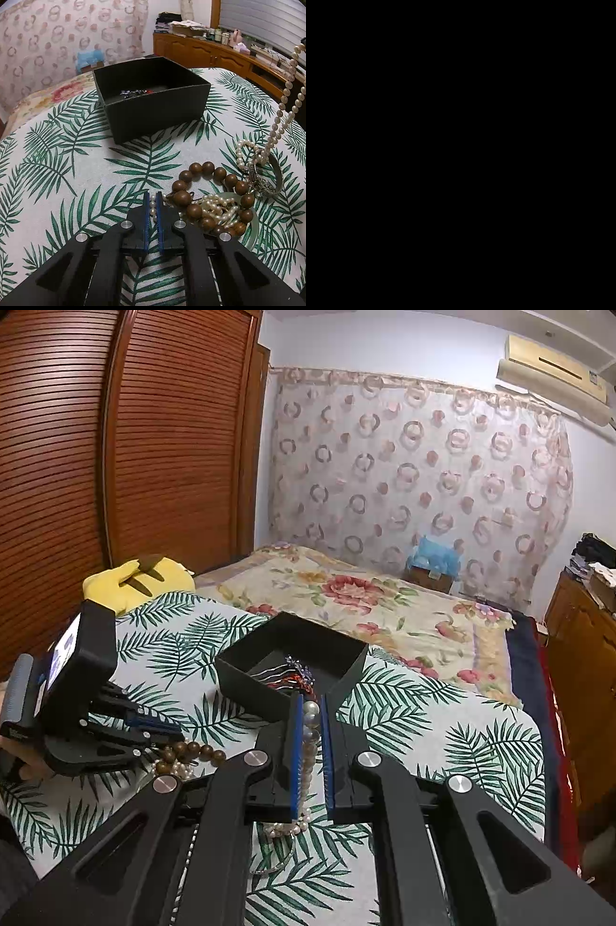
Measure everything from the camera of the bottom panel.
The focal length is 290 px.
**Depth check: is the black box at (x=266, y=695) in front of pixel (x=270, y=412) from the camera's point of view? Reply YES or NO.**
YES

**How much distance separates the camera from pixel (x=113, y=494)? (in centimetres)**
74.9 centimetres

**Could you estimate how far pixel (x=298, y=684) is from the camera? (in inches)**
13.1 inches

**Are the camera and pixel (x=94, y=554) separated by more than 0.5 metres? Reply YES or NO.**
YES

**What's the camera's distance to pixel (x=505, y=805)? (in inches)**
8.0 inches

